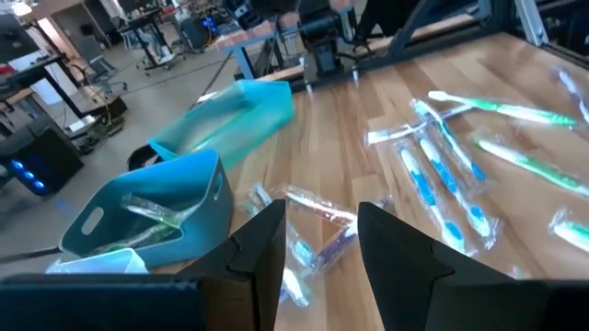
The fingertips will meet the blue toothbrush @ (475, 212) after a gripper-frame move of 6.4 inches right, 3.3 inches down and 6.3 inches forward.
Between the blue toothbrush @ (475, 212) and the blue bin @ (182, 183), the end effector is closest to the blue toothbrush.
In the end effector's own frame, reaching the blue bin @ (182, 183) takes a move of 7.4 inches left, 4.9 inches down and 13.0 inches forward.
